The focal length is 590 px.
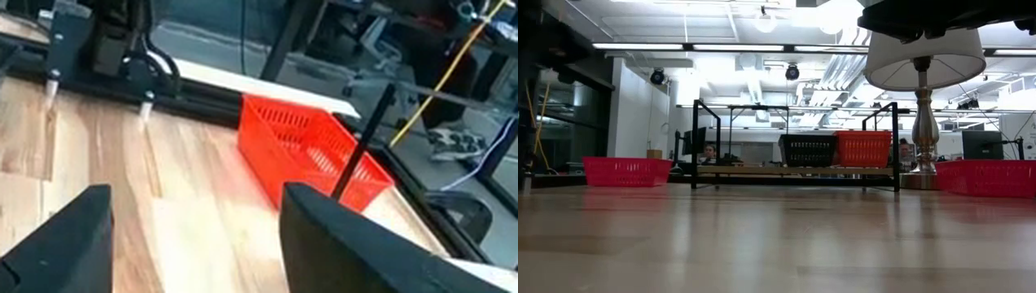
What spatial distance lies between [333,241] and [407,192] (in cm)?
65.1

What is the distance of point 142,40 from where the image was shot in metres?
0.645

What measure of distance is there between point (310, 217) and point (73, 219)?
0.117 feet

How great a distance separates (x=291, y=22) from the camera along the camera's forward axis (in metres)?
2.726

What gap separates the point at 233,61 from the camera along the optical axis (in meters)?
3.191

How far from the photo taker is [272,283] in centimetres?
48.0

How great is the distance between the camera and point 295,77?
3.410 m

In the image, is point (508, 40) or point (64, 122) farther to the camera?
point (508, 40)

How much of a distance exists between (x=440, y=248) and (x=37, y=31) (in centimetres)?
51.9

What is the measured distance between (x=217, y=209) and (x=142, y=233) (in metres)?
0.093

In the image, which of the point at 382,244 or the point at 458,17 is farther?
the point at 458,17

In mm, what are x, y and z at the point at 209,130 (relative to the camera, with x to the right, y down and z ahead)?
(-57, -19, 671)

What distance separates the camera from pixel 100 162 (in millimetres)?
522

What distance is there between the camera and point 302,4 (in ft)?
8.843

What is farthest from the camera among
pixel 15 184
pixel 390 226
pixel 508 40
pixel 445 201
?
pixel 508 40

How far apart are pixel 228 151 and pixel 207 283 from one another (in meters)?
0.214

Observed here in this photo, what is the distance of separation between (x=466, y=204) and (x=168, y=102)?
0.352 metres

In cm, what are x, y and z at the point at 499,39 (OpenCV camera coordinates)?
(98.8, -45.7, 267.8)

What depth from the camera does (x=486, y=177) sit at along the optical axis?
321.3cm

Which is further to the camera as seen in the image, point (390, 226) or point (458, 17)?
point (458, 17)

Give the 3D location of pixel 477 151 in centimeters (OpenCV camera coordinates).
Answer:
(108.8, 2.0, 327.5)

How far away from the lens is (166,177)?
54.7 cm

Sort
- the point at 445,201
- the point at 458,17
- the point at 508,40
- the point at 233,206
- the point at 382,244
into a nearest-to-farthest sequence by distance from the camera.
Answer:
1. the point at 382,244
2. the point at 233,206
3. the point at 445,201
4. the point at 458,17
5. the point at 508,40
